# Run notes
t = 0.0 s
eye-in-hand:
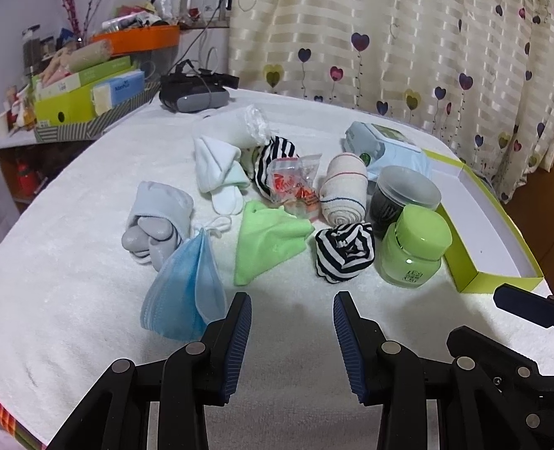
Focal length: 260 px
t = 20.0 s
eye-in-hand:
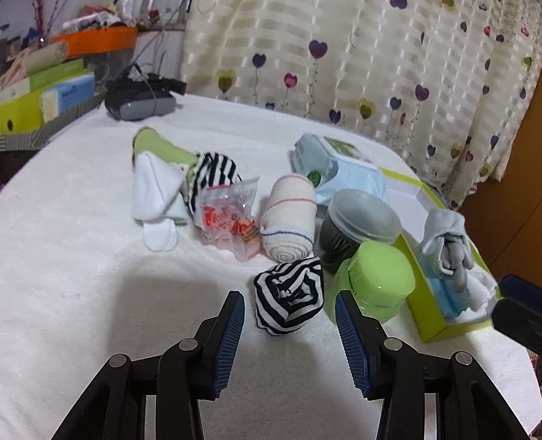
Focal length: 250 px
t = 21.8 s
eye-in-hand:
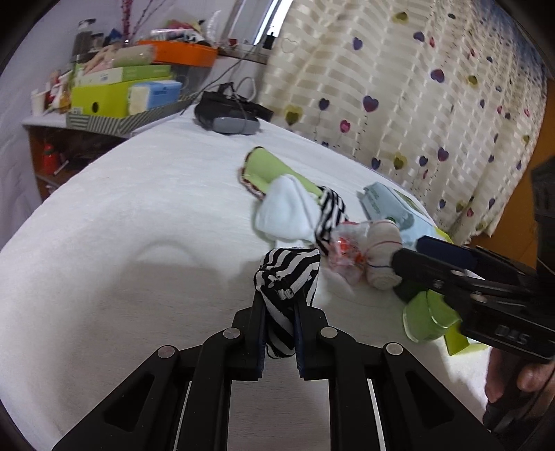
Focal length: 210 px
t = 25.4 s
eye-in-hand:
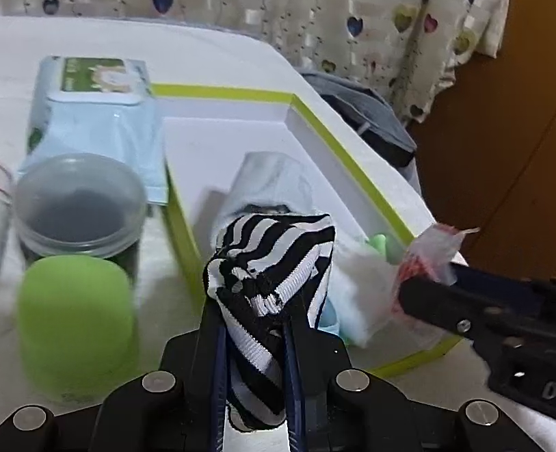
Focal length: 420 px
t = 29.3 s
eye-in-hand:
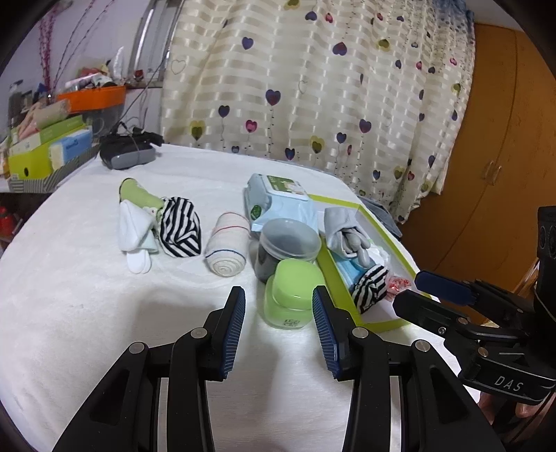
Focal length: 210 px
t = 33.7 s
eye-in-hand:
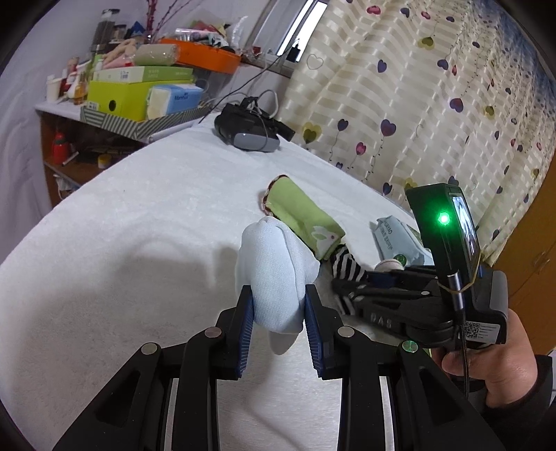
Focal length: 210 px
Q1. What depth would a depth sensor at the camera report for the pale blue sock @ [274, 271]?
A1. 10.7 centimetres

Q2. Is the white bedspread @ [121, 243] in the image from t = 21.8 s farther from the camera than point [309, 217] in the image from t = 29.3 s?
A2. nope

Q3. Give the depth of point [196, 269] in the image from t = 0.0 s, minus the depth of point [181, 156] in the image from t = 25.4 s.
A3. -16.4 centimetres

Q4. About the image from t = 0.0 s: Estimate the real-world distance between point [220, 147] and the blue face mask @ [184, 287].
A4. 13.8 centimetres

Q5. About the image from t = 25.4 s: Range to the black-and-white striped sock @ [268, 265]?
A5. 10.8 centimetres

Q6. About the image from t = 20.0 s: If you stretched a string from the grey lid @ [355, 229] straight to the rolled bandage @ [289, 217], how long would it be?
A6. 5.4 centimetres

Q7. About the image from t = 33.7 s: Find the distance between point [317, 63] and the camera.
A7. 46.4 centimetres

